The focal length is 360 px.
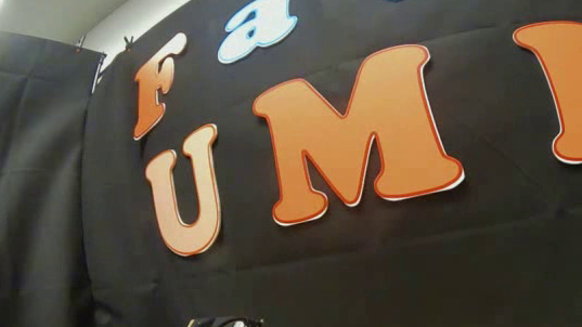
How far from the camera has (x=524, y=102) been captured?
0.438 meters

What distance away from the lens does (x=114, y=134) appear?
1.118 metres

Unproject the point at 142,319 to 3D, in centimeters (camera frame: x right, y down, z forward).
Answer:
(-43.3, 42.7, 79.0)

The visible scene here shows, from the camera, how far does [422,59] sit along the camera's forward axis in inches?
21.70

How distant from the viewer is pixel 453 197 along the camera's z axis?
0.479 metres

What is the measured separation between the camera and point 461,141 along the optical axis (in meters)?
0.484

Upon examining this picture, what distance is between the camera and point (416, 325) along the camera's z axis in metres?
0.481

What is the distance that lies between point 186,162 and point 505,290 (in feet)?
2.488

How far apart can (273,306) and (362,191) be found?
322 millimetres

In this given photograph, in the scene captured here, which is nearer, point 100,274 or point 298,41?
point 298,41

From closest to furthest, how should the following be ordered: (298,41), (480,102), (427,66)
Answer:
(480,102), (427,66), (298,41)

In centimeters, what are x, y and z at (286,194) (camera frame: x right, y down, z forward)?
(-0.8, 6.5, 65.6)

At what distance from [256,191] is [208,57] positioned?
1.568ft

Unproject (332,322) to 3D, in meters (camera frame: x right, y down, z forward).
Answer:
(0.063, 0.324, 0.568)

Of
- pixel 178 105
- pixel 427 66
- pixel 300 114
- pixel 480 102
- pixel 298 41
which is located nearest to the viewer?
pixel 480 102

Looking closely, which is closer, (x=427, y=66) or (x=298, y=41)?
(x=427, y=66)

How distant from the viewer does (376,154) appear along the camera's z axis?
0.560m

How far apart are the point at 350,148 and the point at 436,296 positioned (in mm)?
314

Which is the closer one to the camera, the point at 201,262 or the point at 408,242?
the point at 408,242

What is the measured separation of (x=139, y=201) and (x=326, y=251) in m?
0.631

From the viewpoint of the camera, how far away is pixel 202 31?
0.976m

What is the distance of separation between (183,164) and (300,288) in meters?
0.462

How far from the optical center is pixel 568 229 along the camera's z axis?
0.373 m
